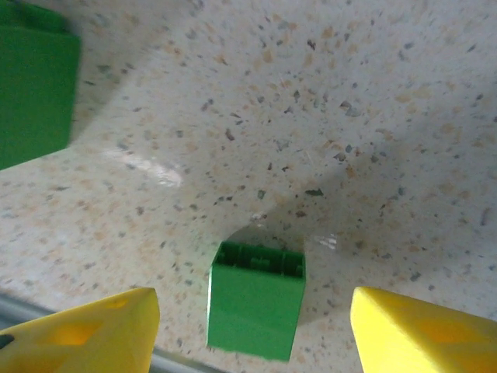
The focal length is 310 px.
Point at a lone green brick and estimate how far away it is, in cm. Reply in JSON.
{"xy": [256, 311], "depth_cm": 10.4}
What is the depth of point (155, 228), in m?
0.116
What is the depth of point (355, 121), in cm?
9.1
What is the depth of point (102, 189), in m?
0.114
